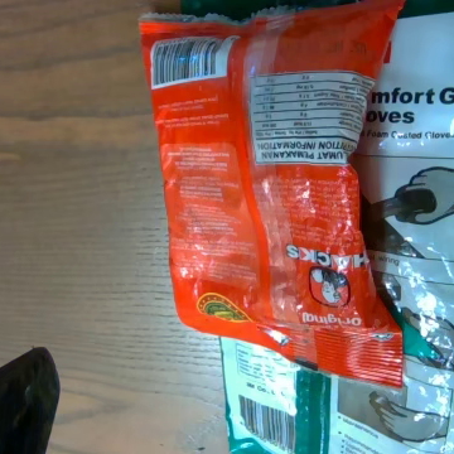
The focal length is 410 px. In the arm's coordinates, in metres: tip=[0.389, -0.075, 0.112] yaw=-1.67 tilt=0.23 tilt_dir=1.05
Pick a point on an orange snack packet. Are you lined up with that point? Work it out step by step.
Orange snack packet: pixel (262, 81)
Spot straight below the gripper: (290, 258)
Error right in the picture ≈ -0.012 m
Error up in the picture ≈ 0.064 m
Picture right, in the arm's axes = (cos(yaw), sin(yaw)) = (cos(-1.67), sin(-1.67)) = (-0.099, -0.995)
Picture up, in the arm's axes = (-sin(yaw), cos(yaw)) = (0.995, -0.099)
Move = error right × picture right + error up × picture up = -0.012 × (-0.099, -0.995) + 0.064 × (0.995, -0.099) = (0.065, 0.006) m
Goal = tip + move = (0.389, -0.075) + (0.065, 0.006) = (0.454, -0.069) m
Length of the move = √(0.065² + 0.006²) = 0.065 m
Lined up (within 0.02 m)? 0.065 ≥ 0.02, so no
